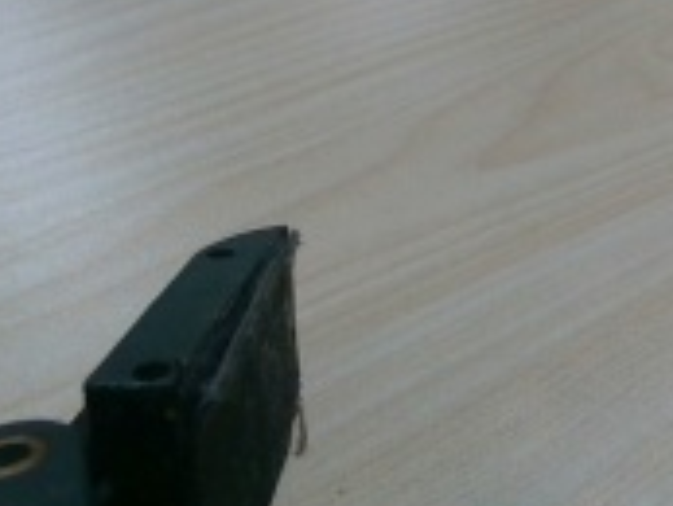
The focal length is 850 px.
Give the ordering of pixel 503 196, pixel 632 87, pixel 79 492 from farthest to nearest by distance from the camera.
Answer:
pixel 632 87
pixel 503 196
pixel 79 492

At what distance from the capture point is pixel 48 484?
0.067 meters

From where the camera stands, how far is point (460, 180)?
19.7 centimetres

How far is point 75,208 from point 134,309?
0.036 metres

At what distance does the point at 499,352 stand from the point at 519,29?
12.6 cm

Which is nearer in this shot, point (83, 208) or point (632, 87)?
point (83, 208)

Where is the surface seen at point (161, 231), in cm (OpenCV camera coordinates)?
(-3.6, -0.5, 19.0)

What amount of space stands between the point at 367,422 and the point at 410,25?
0.142m

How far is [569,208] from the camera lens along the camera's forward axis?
0.187m

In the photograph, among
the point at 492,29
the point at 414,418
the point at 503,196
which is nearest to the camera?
the point at 414,418

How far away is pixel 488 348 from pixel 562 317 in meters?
0.017

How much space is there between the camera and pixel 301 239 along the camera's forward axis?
7.31 inches

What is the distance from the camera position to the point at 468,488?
5.48 inches

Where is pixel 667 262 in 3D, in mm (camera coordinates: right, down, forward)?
(71, 2, 173)

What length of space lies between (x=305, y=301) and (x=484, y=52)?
4.19 inches

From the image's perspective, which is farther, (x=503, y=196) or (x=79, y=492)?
(x=503, y=196)

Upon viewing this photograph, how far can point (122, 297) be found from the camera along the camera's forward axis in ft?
0.578

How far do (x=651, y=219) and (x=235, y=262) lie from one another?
122mm

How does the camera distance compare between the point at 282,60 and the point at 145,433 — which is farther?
the point at 282,60

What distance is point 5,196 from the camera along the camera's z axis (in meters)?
0.201

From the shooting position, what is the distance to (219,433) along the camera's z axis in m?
0.075

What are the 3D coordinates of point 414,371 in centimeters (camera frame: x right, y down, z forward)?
(1.5, 2.2, 15.7)

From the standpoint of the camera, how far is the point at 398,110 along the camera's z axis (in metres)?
0.219
